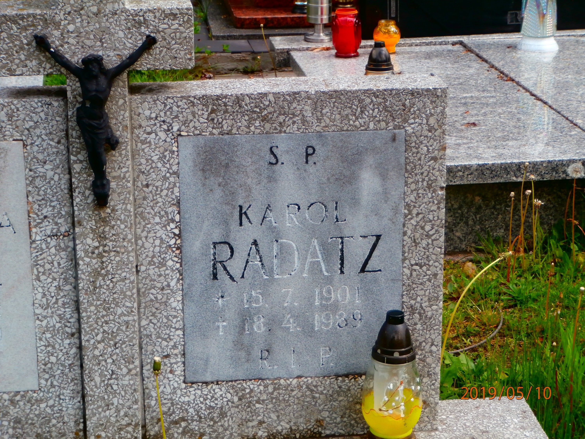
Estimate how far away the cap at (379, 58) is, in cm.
413.0
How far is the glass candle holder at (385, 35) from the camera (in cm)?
503.0
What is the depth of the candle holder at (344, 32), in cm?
498.0
